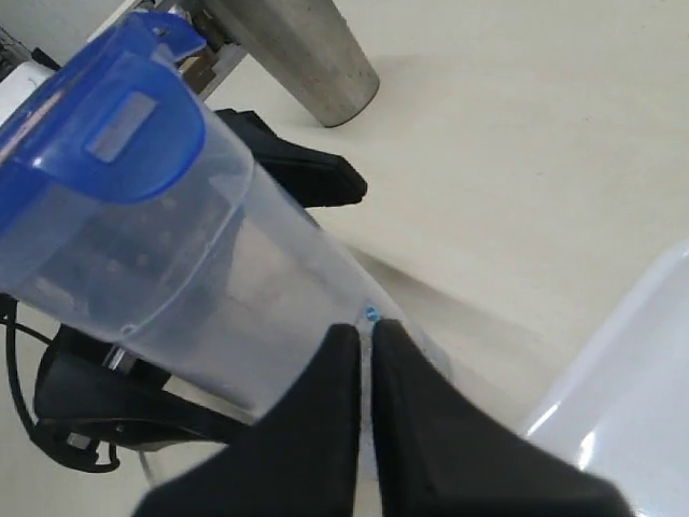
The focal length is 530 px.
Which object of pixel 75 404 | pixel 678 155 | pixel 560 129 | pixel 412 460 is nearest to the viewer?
pixel 412 460

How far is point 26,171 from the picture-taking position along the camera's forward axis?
10.6cm

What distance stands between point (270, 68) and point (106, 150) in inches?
13.45

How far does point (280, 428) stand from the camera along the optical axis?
0.073 meters

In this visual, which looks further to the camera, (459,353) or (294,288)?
(459,353)

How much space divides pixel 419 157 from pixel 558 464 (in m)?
0.304

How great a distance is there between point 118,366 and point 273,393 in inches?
2.65

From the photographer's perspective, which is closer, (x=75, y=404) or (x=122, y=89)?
(x=122, y=89)

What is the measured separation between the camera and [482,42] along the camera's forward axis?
0.401 metres

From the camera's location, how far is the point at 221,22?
391 mm

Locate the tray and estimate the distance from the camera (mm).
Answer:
(634,377), 190 mm

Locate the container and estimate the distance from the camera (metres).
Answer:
(216,291), 0.143 metres

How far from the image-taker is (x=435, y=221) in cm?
30.5

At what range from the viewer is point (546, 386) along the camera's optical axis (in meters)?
0.208

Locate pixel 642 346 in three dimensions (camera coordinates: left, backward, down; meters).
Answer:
(-0.109, -0.195, 0.040)

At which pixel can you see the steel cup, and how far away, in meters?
(303, 54), 0.411 meters

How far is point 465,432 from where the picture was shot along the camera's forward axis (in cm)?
7.0

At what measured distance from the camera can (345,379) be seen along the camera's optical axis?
89 millimetres

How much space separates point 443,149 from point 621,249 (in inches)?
5.70

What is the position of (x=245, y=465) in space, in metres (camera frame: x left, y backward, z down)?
(0.011, -0.062, 0.026)
